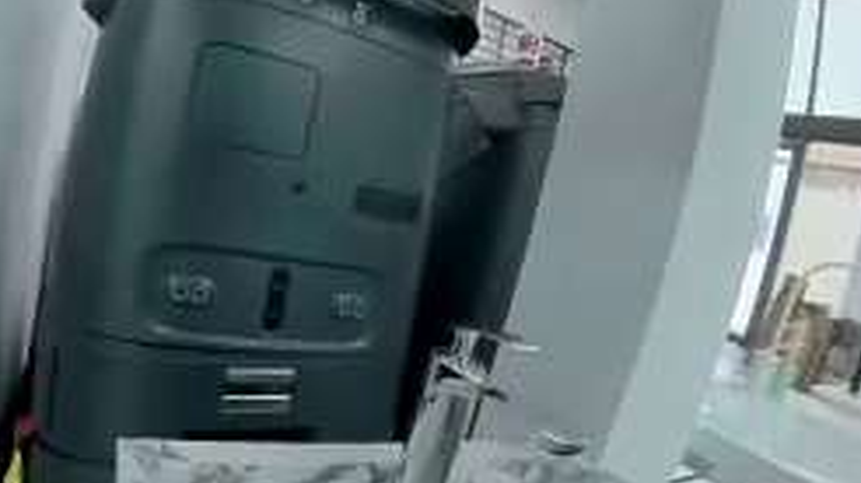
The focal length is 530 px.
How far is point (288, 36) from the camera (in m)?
0.629
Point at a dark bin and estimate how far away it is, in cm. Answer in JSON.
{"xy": [253, 243], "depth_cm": 67.1}
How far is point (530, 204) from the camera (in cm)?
102.0
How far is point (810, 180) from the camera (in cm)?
442.4
